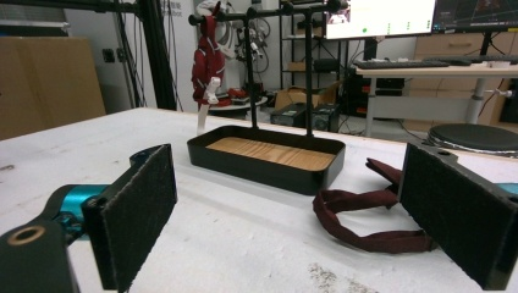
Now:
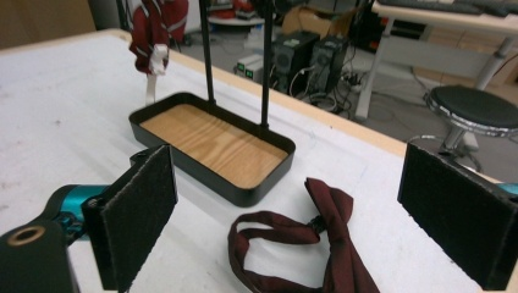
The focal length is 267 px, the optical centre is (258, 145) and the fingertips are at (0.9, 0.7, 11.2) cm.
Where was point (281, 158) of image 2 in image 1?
[333, 157]
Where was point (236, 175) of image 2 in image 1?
[303, 166]
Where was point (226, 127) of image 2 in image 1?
[273, 146]
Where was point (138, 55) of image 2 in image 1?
[197, 86]
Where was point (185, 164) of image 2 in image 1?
[249, 168]
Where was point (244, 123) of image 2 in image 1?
[291, 138]
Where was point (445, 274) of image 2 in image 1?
out of view
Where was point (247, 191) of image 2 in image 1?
[319, 173]
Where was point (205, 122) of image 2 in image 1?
[253, 145]
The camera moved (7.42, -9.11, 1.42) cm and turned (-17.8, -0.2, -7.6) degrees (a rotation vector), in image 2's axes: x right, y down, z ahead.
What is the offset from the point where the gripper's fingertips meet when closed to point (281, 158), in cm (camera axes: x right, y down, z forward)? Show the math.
In image 1: (333, 157)
Lens distortion: small
Without the rotation = (333, 157) rotated by (17.8, 0.2, 7.6) degrees = (340, 83)
Shift in y = 83 - 158 = -75 px
Pixels from centre = 83 - 145 = -62 px
Depth = (focal length * move down - pixels from centre * move ahead) / shift = (267 * (-9.11) - (-62) * 1.42) / (-75) = (-2432.37 - (-88.04)) / (-75) = -2344.33 / (-75) = 31.3 cm
Right of the camera = (x - centre x) * depth / focal length = (281 - 258) * 31.3 / 267 = 2.7 cm
Down from the camera = (y - centre y) * depth / focal length = (158 - 145) * 31.3 / 267 = 1.5 cm
From the fingertips = (right, down, depth) - fingertips = (2.7, 1.5, 31.3) - (0.9, 0.7, 11.2) = (1.8, 0.8, 20.1) cm
If I closed now, would that point be between the fingertips? no
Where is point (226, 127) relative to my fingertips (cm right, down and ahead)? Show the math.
In image 1: (273, 146)
Lens distortion: small
Without the rotation = (273, 146) rotated by (17.8, 0.2, 7.6) degrees = (280, 63)
Shift in y = 63 - 127 = -64 px
Pixels from centre = 63 - 145 = -82 px
Depth = (focal length * move down - pixels from centre * move ahead) / shift = (267 * (-9.11) - (-82) * 1.42) / (-64) = (-2432.37 - (-116.44)) / (-64) = -2315.93 / (-64) = 36.2 cm
Right of the camera = (x - centre x) * depth / focal length = (226 - 258) * 36.2 / 267 = -4.3 cm
Down from the camera = (y - centre y) * depth / focal length = (127 - 145) * 36.2 / 267 = -2.4 cm
From the fingertips = (right, down, depth) - fingertips = (-4.3, -2.4, 36.2) - (0.9, 0.7, 11.2) = (-5.2, -3.1, 25.0) cm
If I closed now, would that point be between the fingertips? no
